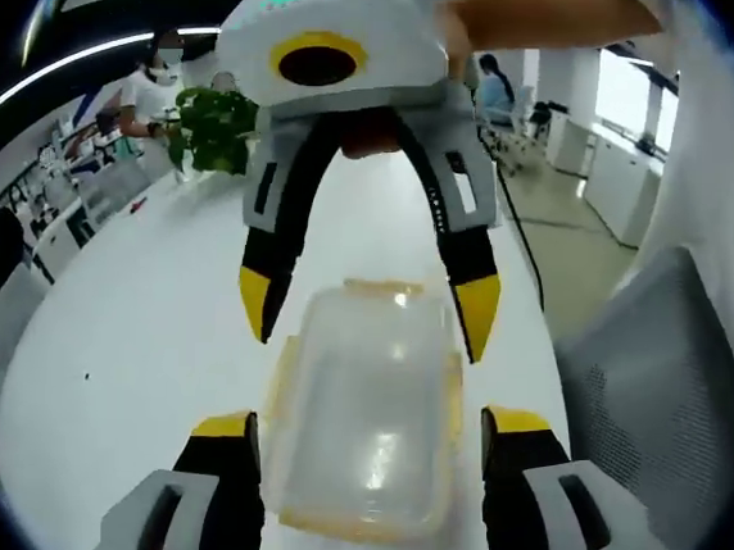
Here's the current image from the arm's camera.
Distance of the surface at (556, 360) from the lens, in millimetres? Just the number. 232
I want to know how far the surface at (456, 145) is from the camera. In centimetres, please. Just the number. 10.1
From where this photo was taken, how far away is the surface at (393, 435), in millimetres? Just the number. 190
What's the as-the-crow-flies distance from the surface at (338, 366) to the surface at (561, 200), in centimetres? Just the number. 283.3
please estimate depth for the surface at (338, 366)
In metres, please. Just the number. 0.241
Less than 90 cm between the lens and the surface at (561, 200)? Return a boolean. False
